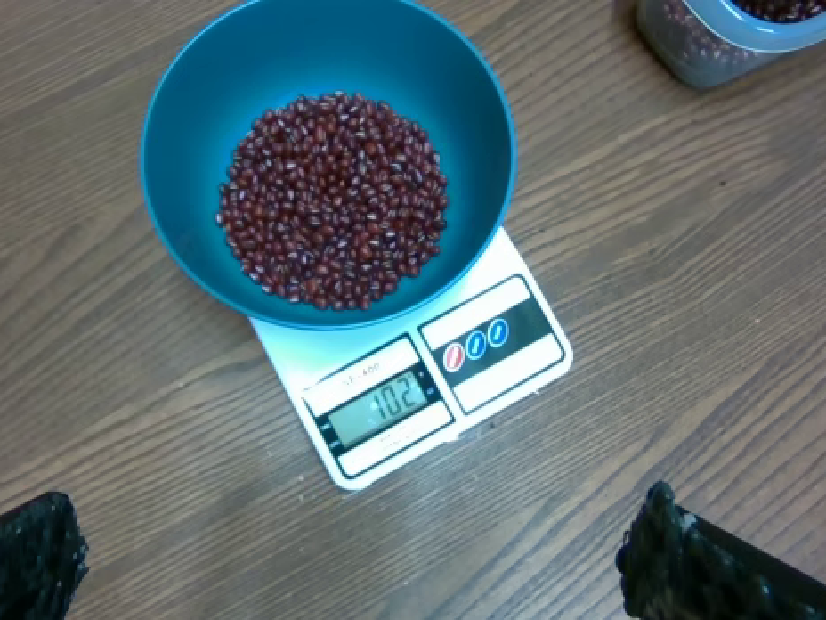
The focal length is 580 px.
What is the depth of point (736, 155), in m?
0.368
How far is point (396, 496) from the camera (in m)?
0.323
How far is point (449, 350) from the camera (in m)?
0.322
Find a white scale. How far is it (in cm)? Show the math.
Pixel: (399, 382)
Opposite edges: (295, 409), (537, 288)
Size in pixels = √((537 - 295)² + (409 - 288)²) = 271 px
Physical size ≈ 15.2 cm
Distance from the camera = focal length × physical size / size in pixels = 580 × 15.2 / 271 = 32.5 cm
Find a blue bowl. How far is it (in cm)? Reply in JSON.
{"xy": [283, 50], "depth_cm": 30.0}
